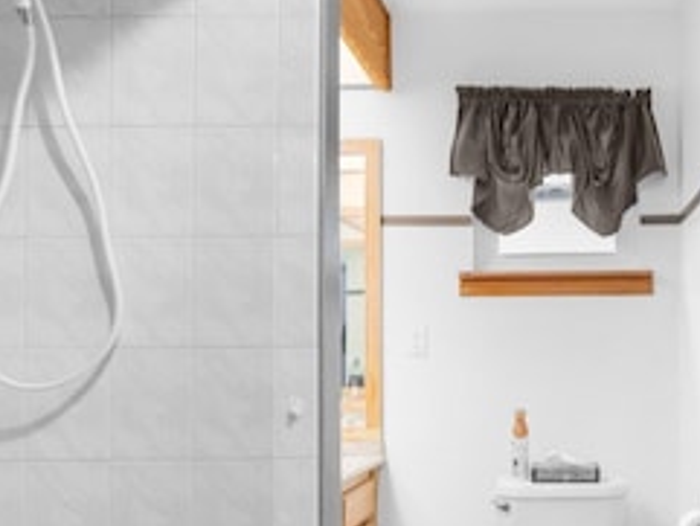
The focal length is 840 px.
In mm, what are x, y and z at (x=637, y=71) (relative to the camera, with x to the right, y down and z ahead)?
(1129, -756, 3231)

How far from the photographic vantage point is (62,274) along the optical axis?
5.61 ft

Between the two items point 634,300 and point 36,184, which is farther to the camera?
point 634,300

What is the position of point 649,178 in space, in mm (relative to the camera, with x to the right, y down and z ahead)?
(1161, -336, 3155)

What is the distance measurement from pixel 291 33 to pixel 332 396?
667mm

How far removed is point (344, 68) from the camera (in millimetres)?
3346

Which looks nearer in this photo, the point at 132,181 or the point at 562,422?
the point at 132,181

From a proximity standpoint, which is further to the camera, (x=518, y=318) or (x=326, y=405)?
(x=518, y=318)

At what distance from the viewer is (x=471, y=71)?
3368mm

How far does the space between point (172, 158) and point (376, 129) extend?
1.84 metres

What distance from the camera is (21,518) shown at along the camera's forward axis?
1673mm

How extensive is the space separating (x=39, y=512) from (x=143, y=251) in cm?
50

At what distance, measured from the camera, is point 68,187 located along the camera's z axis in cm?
172

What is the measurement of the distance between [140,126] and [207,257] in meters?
0.26

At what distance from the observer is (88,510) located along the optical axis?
1.64 m

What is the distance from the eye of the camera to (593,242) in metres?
3.22

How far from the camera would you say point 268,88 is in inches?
65.6

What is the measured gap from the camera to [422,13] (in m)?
3.43

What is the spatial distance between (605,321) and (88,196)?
205 cm

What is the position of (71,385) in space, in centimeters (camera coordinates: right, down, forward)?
(-47, 23, 168)

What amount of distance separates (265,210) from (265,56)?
28 centimetres
